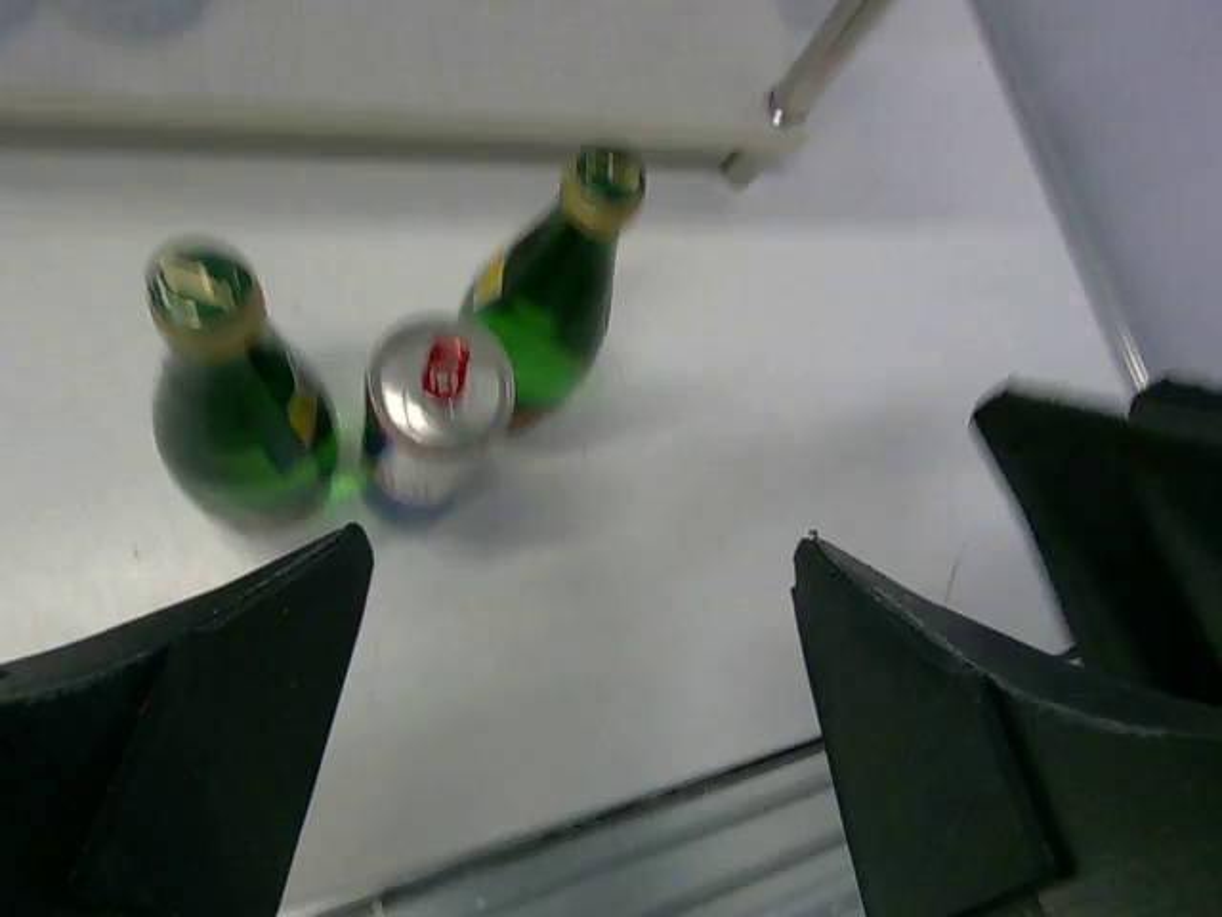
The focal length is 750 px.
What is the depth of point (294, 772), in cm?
11.9
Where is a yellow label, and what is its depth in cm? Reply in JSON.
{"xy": [489, 281], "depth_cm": 31.2}
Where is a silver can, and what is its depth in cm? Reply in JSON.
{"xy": [440, 381], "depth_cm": 26.4}
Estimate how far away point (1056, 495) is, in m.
0.159
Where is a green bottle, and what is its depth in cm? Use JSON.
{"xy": [541, 297], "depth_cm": 29.3}
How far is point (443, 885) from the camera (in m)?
0.334
